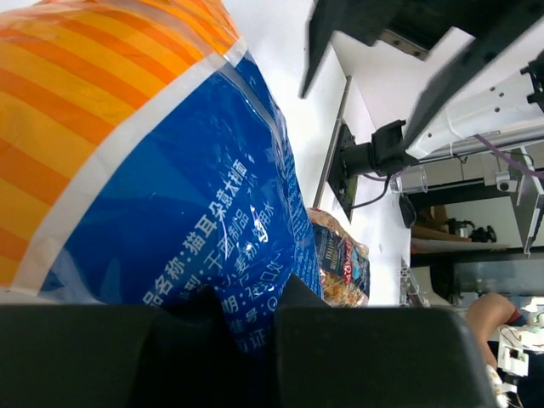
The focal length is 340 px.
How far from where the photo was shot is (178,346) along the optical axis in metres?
0.04

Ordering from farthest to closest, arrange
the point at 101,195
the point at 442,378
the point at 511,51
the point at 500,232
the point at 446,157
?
the point at 500,232 → the point at 446,157 → the point at 511,51 → the point at 101,195 → the point at 442,378

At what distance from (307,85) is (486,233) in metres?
4.51

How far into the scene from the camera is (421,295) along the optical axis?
1072mm

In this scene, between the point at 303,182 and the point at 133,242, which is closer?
the point at 133,242

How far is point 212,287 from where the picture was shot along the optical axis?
8.0cm

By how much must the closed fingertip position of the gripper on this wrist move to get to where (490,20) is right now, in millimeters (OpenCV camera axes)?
(155, -144, 76)

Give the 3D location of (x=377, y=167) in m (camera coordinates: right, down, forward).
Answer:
(0.206, -0.077, 0.650)

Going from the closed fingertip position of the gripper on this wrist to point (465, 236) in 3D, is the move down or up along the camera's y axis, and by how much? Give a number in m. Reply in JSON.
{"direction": "down", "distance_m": 0.333}

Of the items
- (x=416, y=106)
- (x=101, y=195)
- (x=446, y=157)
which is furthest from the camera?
(x=446, y=157)

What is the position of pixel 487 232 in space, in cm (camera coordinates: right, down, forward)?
(257.6, 30.2, 395.6)

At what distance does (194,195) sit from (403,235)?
3.569ft

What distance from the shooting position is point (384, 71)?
818 millimetres

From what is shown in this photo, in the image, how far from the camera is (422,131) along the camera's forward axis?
0.26 metres

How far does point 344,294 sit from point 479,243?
3.80 meters

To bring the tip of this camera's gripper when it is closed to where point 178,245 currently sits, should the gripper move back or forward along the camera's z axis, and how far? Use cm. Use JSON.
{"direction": "back", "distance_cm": 7.3}

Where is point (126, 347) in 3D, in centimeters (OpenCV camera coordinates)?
(-1.4, 1.3, 3.1)

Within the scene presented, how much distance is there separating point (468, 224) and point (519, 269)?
2.658 feet

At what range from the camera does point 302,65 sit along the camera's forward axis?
60.5cm

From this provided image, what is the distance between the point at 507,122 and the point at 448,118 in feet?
0.27

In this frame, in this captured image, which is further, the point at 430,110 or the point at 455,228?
the point at 455,228

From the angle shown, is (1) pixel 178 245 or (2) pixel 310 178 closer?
(1) pixel 178 245

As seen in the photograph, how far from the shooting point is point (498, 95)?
0.48m

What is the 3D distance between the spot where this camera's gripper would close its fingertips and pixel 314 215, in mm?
334

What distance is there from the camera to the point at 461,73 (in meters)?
0.23

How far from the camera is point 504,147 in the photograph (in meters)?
0.89
